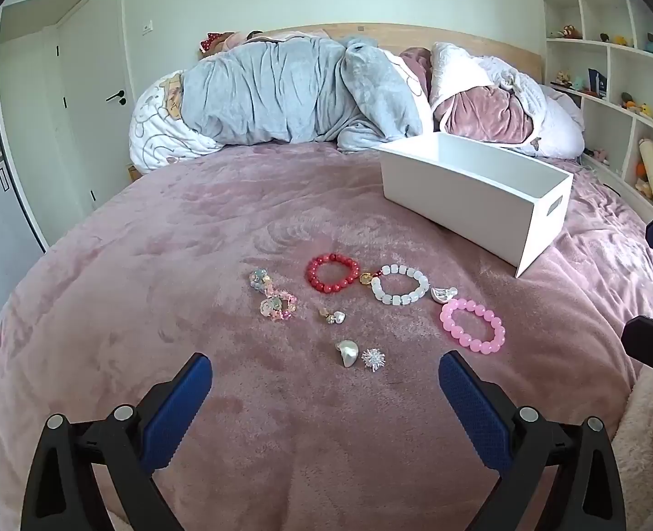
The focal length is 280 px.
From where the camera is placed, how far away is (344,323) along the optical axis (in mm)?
282

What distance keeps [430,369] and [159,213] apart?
1.992 ft

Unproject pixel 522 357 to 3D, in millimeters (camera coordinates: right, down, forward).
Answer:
(192, 87, 215)

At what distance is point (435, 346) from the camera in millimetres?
240

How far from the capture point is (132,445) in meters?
0.049

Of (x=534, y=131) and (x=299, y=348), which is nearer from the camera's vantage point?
(x=299, y=348)

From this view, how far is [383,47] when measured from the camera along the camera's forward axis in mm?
1054

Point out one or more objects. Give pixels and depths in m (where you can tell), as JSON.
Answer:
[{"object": "pink blanket", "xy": [182, 235], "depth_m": 0.471}, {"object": "red bead bracelet", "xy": [333, 273]}, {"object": "fluffy rug", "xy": [647, 441]}, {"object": "white bead bracelet", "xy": [400, 283]}, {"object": "pink bead bracelet", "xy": [472, 326]}, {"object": "empty white box", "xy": [479, 189], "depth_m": 0.296}]

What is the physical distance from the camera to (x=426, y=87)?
0.766 metres

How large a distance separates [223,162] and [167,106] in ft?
1.079

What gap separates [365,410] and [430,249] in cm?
22.9

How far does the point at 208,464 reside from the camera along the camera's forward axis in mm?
172

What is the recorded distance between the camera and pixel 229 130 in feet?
2.792

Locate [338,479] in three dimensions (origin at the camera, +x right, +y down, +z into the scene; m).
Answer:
(0.009, 0.155, 0.161)

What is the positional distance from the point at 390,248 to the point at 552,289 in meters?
0.221

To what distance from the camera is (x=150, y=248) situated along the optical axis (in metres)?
0.439

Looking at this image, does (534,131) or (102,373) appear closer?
(102,373)

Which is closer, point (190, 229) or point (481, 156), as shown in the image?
point (481, 156)
